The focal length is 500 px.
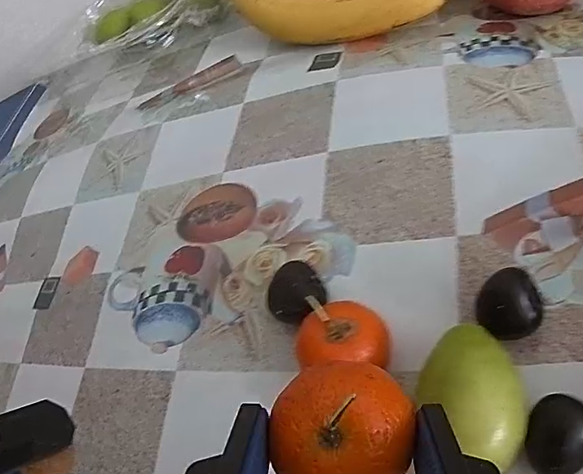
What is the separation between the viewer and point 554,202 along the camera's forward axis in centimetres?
20.2

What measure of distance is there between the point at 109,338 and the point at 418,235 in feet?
0.571

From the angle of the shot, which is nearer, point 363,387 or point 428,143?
point 363,387

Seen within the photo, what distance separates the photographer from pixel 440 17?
319 millimetres

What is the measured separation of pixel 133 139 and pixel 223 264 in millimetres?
160

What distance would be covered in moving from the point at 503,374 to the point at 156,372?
0.166m

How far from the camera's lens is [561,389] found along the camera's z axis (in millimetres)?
159

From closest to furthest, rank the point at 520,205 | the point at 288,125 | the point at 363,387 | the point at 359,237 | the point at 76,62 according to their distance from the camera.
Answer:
the point at 363,387 → the point at 520,205 → the point at 359,237 → the point at 288,125 → the point at 76,62

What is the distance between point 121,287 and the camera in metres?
0.281

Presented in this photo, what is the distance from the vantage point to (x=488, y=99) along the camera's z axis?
25.1 cm

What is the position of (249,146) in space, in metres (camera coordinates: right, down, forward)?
(-0.026, -0.055, 0.302)

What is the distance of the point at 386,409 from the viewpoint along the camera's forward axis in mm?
106

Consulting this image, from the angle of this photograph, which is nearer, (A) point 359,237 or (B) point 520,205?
(B) point 520,205

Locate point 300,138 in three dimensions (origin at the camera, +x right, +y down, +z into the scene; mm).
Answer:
(5, -57, 287)

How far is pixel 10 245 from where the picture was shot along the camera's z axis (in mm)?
363

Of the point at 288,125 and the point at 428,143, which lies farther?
the point at 288,125

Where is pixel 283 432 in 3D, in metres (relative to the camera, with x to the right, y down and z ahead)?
(-0.002, 0.045, 0.109)

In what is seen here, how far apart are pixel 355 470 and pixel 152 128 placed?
12.39 inches

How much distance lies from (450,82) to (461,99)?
1.6 centimetres

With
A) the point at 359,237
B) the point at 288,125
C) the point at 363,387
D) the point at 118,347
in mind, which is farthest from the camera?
the point at 288,125

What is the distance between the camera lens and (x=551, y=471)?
13.3 cm

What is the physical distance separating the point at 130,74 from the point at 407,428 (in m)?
0.441

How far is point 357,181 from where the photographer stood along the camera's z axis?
9.97 inches
